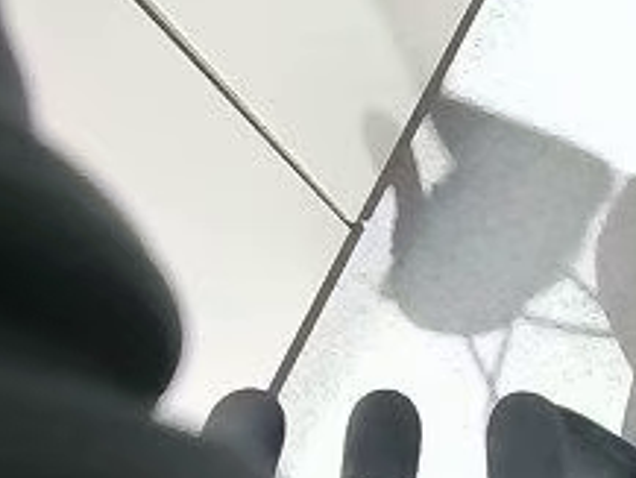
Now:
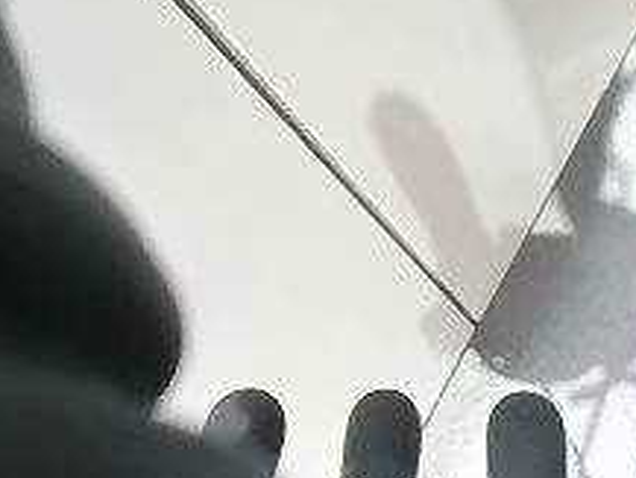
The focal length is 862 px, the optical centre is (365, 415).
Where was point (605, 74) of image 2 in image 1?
out of view
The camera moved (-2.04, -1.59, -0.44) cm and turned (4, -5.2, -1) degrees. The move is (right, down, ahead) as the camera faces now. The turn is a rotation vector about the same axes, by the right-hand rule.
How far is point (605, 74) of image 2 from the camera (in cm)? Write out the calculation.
Match in image 1: out of view, so can't triangulate
Depth ≈ 43.6 cm
